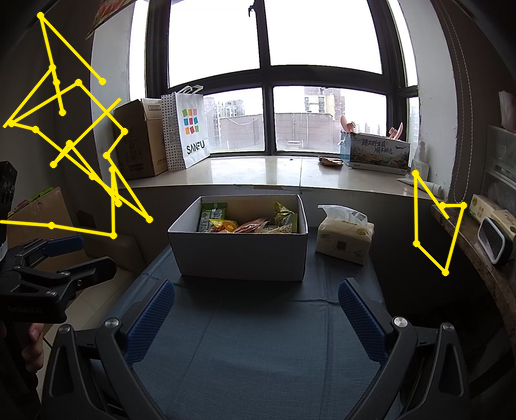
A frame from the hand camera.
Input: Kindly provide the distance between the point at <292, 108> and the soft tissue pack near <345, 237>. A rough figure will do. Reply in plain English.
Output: ~85 centimeters
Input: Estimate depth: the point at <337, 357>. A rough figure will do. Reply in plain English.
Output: It's 24 centimeters away.
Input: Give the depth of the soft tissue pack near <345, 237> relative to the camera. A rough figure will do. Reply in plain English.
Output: Its depth is about 43 centimeters.
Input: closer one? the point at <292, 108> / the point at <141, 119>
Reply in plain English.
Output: The point at <141, 119>, it seems.
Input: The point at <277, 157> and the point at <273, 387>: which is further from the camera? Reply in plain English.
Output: Probably the point at <277, 157>.
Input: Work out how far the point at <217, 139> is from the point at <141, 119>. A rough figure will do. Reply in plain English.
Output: It comes to 52 centimeters.
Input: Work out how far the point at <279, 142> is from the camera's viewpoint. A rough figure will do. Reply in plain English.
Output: Depth: 107 centimeters.
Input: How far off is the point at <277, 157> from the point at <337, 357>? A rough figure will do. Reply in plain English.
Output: Estimated: 96 centimeters.
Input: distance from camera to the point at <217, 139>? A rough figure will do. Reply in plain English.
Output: Looks like 114 centimeters.
